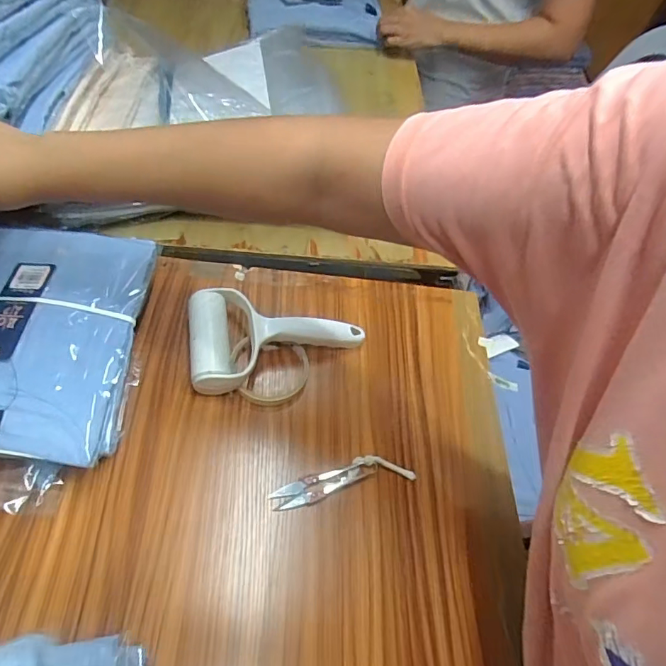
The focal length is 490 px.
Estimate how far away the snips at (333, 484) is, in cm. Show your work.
Edges: (270, 505), (414, 472)
True span ≈ 14.0 cm
Apparent span = √((414 − 270)² + (505 − 472)²) = 148 px
Depth = focal length × true span ÷ apparent span = 490 × 14.0 ÷ 148 = 46.4 cm
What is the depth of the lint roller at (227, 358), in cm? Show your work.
Edges: (189, 341), (364, 341)
True span ≈ 18.9 cm
Apparent span = 364 − 189 = 175 px
Depth = focal length × true span ÷ apparent span = 490 × 18.9 ÷ 175 = 52.9 cm
